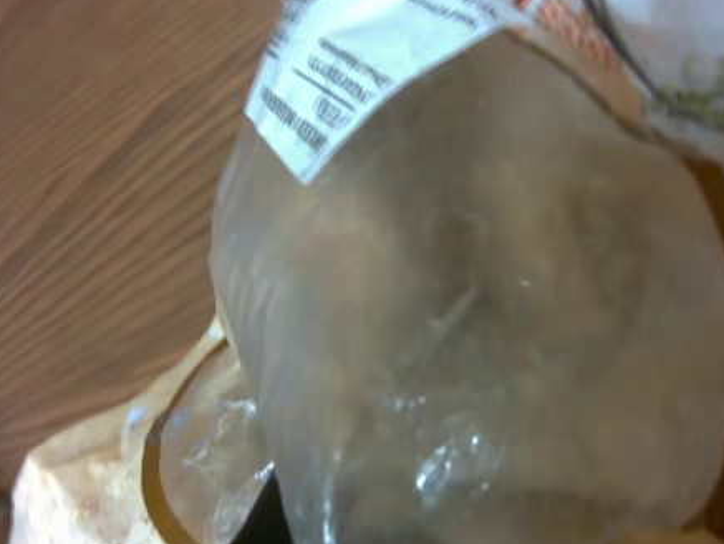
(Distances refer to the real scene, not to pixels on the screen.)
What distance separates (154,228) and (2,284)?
0.431ft

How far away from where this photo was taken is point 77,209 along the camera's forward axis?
0.301 metres

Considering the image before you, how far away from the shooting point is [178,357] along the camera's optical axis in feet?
0.945

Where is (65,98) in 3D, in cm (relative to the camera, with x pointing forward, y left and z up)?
(29.2, 16.4, 9.6)

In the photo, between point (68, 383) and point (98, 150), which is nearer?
point (98, 150)

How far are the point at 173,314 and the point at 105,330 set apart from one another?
2.05 inches

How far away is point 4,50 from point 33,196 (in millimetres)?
85

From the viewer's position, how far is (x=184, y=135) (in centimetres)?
26.6

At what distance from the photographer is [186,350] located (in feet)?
0.936

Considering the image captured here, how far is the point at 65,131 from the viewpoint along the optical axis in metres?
0.295

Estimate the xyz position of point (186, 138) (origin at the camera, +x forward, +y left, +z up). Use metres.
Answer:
(0.266, 0.088, 0.067)

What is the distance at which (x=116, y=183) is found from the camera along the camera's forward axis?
28.7cm

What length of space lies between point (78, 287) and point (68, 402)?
0.074 metres

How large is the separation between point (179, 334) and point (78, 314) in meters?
0.074

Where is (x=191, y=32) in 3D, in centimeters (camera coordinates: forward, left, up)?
(25.7, 8.3, 11.6)

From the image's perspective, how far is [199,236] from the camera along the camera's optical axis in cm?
27.2

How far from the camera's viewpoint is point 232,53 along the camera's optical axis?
25.0cm

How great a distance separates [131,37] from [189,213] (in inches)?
3.73

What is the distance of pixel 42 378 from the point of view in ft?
1.087
